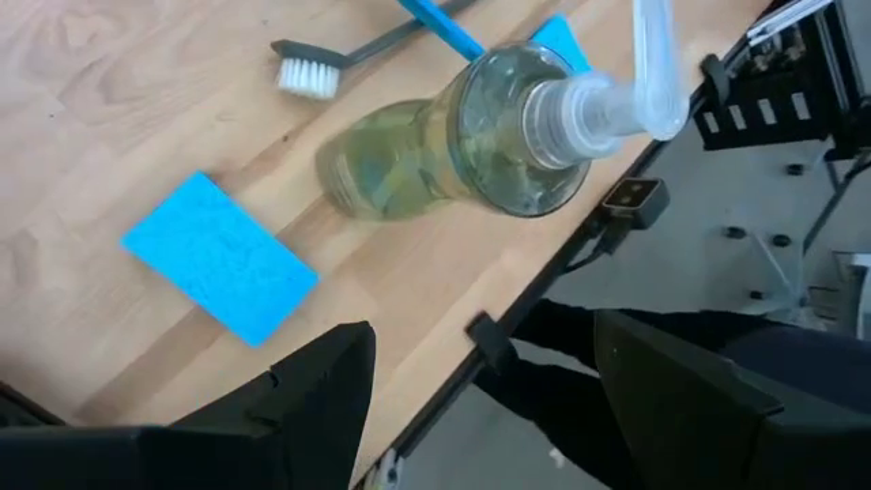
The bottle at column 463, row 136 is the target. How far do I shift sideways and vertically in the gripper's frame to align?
0.2 cm to the left, 4.1 cm up

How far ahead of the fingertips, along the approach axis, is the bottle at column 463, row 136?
approximately 5.2 cm

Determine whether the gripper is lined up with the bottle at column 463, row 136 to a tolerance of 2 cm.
nope

